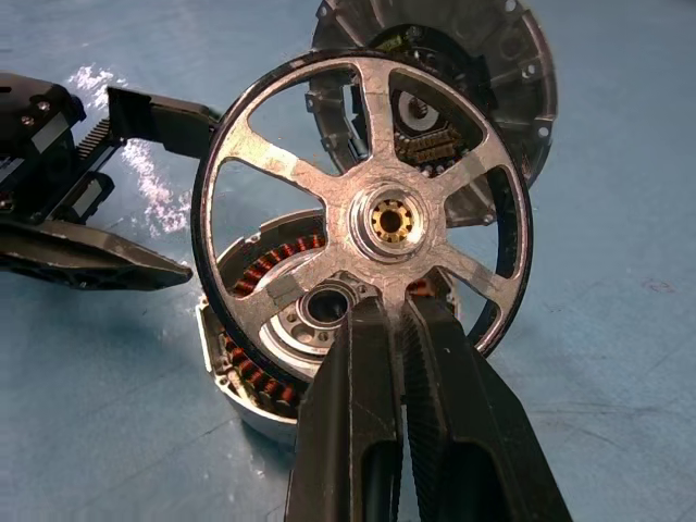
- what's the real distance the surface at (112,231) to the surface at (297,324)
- ~156 mm
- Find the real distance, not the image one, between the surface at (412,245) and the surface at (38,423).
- ~165 mm
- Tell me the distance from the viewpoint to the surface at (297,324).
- ~141 mm
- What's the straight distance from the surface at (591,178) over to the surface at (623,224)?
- ~36 mm
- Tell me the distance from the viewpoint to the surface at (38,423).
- ~167 mm
